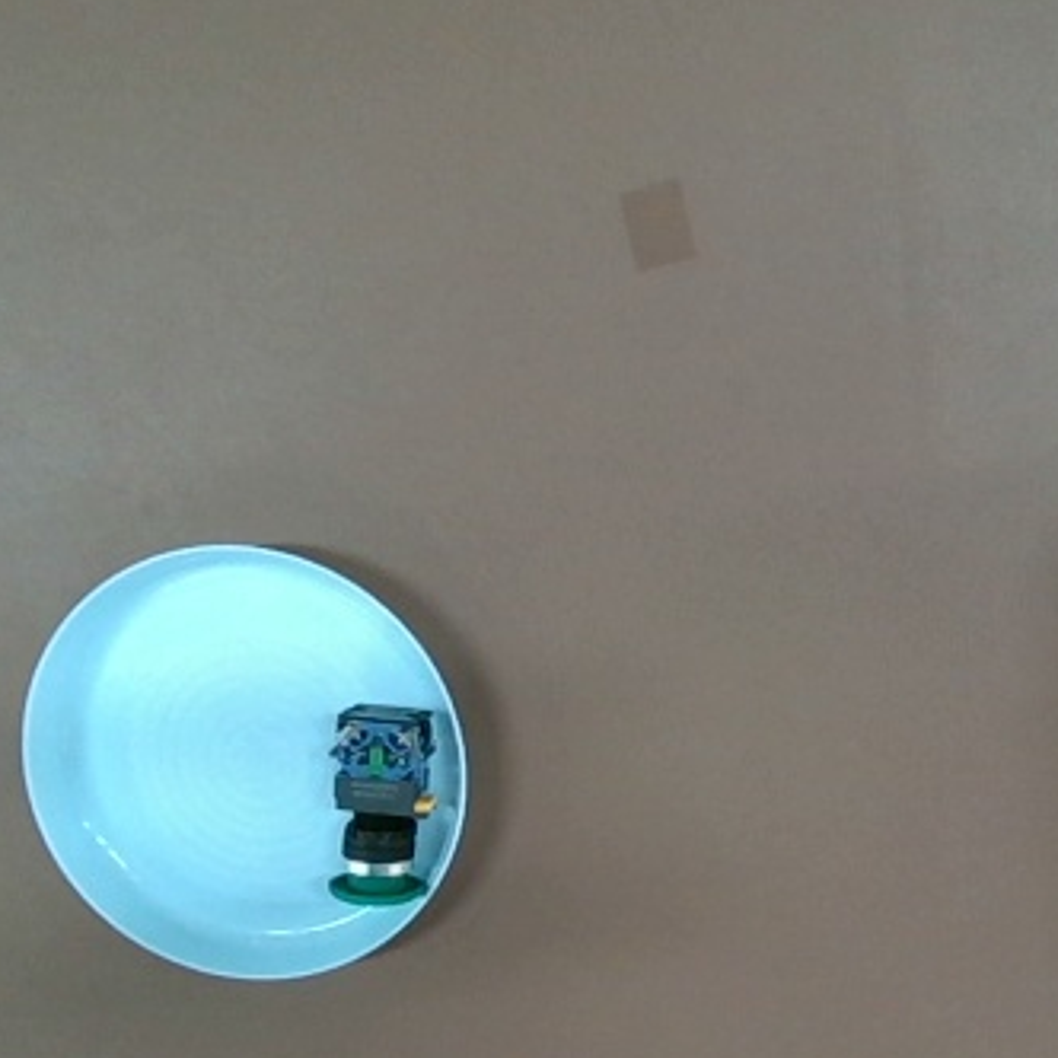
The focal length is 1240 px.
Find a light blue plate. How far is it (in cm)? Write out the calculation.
Pixel: (195, 680)
Opposite edges: (23, 761), (463, 761)
Size in pixels = 463 − 23 = 440 px
True size ≈ 18.4 cm
Depth = focal length × true size / size in pixels = 1240 × 18.4 / 440 = 51.9 cm
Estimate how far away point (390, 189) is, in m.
0.479
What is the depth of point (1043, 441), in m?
0.488
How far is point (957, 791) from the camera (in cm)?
51.9
